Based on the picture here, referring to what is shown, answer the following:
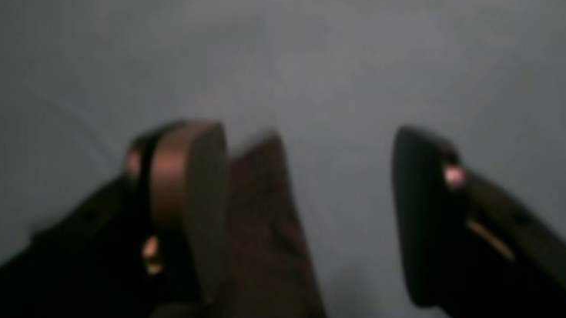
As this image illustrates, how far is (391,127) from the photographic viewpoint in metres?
0.18

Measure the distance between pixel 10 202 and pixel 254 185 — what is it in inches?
7.23

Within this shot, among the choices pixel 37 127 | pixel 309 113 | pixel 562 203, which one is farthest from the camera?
pixel 37 127

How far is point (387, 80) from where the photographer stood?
0.19 metres

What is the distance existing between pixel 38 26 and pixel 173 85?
142 millimetres

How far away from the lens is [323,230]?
186 mm

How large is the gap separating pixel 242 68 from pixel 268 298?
119mm

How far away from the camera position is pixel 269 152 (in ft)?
0.68

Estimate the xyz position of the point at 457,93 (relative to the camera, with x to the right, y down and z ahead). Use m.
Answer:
(0.075, -0.028, 0.177)

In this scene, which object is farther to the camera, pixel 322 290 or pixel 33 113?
pixel 33 113

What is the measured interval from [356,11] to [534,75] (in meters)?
0.09

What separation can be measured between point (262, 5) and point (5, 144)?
0.677 ft

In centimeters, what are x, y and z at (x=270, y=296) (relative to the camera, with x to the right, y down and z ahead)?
(-0.5, 6.2, 18.7)

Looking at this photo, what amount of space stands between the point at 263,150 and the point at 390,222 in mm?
72

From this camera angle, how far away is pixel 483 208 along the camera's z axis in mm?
74

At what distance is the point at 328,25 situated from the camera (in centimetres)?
21.3

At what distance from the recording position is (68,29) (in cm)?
30.0

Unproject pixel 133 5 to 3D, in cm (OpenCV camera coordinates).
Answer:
(-9.4, -9.8, 27.8)

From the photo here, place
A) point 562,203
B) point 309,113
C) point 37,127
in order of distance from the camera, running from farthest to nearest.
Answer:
point 37,127 > point 309,113 > point 562,203

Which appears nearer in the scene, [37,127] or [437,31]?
[437,31]

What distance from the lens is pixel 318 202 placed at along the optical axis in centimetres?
19.1

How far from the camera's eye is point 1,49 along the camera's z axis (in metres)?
0.33
